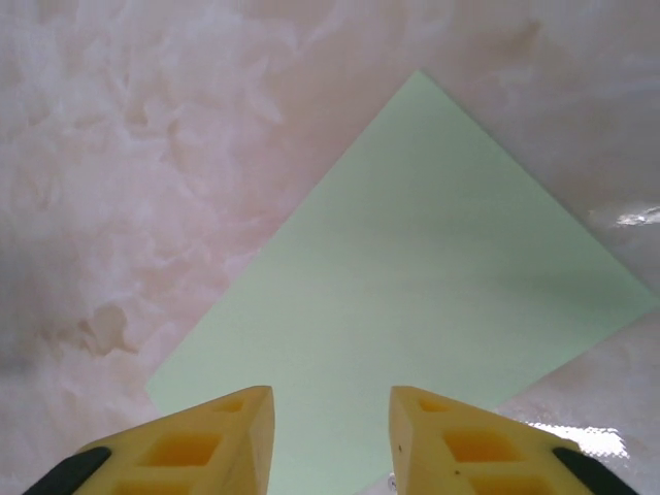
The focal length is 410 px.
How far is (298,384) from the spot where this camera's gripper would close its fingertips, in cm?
7.3

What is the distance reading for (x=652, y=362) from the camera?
113 mm

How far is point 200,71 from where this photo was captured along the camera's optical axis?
0.539 ft

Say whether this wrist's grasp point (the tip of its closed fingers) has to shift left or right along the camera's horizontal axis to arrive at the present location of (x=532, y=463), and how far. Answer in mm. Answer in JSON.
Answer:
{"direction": "right", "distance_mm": 29}

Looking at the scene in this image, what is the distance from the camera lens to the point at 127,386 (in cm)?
20.7

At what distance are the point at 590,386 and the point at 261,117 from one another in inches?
5.64

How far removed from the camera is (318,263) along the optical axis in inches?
6.02

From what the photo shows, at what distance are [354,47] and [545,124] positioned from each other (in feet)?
0.217

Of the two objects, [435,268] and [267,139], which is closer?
[435,268]

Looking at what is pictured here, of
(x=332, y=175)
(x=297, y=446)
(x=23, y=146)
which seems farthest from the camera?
(x=23, y=146)

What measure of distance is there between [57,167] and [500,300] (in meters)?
0.220

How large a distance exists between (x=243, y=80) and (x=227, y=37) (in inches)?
0.74

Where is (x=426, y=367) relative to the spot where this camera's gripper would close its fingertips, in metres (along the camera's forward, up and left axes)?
(0.047, -0.005, -0.033)

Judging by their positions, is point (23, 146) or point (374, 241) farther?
point (23, 146)

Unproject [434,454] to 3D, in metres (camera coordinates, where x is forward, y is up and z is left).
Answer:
(0.062, -0.031, -0.016)

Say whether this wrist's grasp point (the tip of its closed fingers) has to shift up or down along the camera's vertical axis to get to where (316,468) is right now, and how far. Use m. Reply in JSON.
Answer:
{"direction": "down", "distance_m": 0.053}

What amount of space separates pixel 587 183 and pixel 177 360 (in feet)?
0.583

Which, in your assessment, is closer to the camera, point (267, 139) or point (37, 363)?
point (267, 139)

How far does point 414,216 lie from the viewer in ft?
0.446

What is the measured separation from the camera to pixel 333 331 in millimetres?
154

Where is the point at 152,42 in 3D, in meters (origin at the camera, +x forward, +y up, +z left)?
(0.173, 0.090, 0.077)

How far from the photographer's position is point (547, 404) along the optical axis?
12.6cm

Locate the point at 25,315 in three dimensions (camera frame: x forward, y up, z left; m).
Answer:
(0.238, -0.037, 0.181)

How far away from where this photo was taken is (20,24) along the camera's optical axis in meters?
0.206

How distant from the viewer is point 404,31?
0.130 meters

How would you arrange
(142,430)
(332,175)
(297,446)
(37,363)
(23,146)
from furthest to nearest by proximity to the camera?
(37,363) → (23,146) → (297,446) → (332,175) → (142,430)

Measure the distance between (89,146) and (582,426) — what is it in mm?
233
